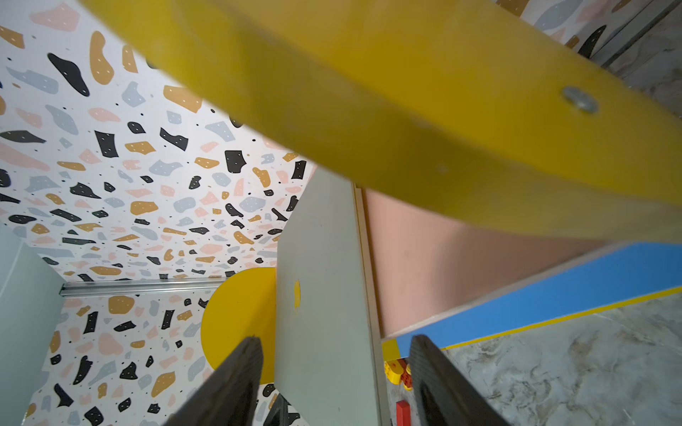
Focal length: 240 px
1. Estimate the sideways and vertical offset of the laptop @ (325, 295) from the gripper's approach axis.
left: 1.1 cm; down: 6.4 cm
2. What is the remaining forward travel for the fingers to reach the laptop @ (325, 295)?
9.1 cm
